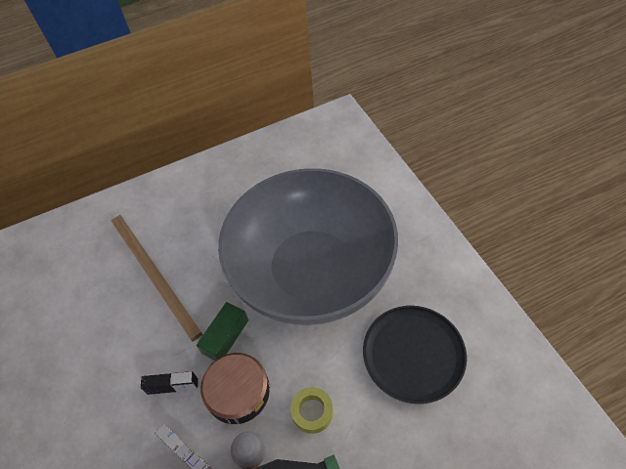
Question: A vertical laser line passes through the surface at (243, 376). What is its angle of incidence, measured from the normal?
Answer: around 0°

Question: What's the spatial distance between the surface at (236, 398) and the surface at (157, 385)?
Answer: around 10.5 cm

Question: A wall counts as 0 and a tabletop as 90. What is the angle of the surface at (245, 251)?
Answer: around 48°

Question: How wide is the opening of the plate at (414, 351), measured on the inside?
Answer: around 13.1 cm

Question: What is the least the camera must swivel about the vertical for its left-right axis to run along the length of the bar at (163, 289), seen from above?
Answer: around 53°

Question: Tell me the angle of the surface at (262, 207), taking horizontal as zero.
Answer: around 55°

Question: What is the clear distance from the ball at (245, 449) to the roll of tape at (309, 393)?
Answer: around 4.2 cm

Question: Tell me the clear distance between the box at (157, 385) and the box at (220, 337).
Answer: around 3.1 cm

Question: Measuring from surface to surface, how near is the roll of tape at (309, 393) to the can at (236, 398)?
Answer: around 3.3 cm

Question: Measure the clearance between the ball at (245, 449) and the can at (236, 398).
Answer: around 1.6 cm

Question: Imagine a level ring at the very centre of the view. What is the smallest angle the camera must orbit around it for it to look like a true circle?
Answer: around 34°

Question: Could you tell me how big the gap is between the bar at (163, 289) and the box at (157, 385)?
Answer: around 5.3 cm

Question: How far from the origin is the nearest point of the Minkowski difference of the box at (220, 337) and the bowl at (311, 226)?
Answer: around 1.5 cm

